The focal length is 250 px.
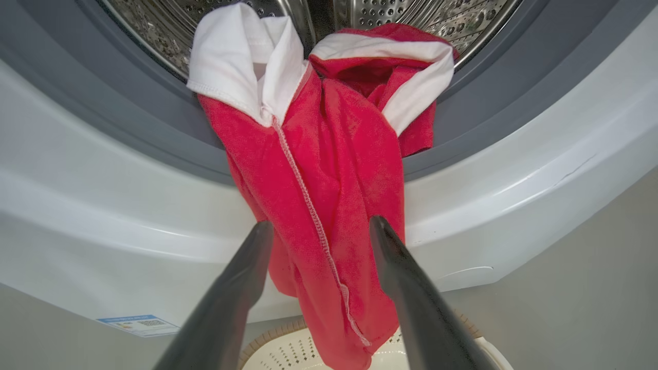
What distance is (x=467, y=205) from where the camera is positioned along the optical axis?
9.06 inches

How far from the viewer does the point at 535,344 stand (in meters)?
0.37

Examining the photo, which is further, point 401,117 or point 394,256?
point 401,117

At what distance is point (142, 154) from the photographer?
13.0cm

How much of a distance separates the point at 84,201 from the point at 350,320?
19.5 centimetres

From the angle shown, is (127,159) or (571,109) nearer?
(127,159)

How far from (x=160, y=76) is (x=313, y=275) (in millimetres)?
161

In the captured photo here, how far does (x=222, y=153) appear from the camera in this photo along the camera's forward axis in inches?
6.27

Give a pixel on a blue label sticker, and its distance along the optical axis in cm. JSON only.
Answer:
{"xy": [136, 325], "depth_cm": 28.3}

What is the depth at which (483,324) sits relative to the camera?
386 mm

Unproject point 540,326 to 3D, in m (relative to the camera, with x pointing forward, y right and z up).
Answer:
(0.384, 0.334, -0.230)

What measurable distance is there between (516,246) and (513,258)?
0.161 feet

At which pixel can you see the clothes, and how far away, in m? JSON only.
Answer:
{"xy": [329, 205], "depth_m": 0.151}

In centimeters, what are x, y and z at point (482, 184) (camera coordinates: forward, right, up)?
(21.6, 13.2, -0.4)

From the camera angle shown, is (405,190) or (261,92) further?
(405,190)

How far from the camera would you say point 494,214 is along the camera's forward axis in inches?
8.90

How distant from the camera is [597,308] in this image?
40.0 cm

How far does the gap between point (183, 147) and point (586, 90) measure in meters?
0.25

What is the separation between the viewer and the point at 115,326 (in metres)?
0.28
